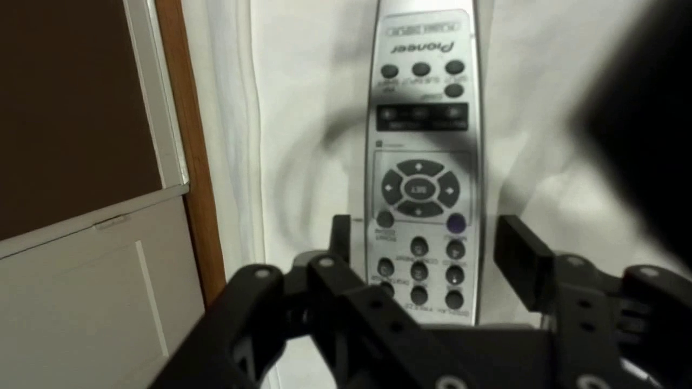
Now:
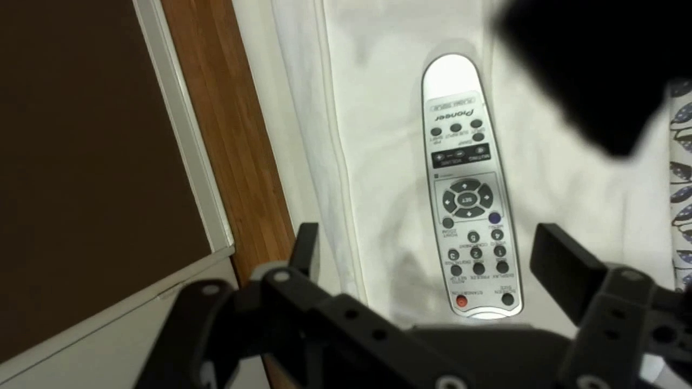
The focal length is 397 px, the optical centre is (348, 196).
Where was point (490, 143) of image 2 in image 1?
[470, 104]
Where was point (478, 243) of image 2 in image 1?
[424, 258]
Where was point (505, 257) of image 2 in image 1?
[460, 286]
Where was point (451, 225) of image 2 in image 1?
[390, 224]
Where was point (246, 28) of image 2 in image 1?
out of view
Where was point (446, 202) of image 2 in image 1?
[387, 187]
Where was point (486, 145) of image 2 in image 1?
[465, 106]
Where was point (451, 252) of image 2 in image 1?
[382, 263]
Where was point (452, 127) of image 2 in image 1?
[415, 68]
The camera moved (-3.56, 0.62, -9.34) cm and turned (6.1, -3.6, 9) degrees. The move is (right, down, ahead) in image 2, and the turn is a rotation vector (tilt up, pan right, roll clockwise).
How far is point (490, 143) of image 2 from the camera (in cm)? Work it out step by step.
Match in image 1: (470, 104)
Lens distortion: small
With the camera's turn undone = (470, 104) rotated by (-6.1, 3.6, -9) degrees = (482, 126)
Parallax in y = 126 - 143 = -17 px
Pixels from centre = 126 - 196 = -70 px
Depth = (focal length · move down - pixels from centre · move ahead) / parallax = (397 · 0.62 - (-70) · (-9.34)) / (-17) = (246.14 - 653.8) / (-17) = -407.66 / (-17) = 24.0 cm
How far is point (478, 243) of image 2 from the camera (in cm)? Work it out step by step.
Match in image 1: (424, 258)
Lens distortion: small
With the camera's turn undone = (424, 258) rotated by (-6.1, 3.6, -9) degrees = (465, 288)
Parallax in y = 288 - 243 = 45 px
Pixels from centre = 288 - 196 = 92 px
Depth = (focal length · move down - pixels from centre · move ahead) / parallax = (397 · 0.62 - 92 · (-9.34)) / 45 = (246.14 - (-859.28)) / 45 = 1105.42 / 45 = 24.6 cm
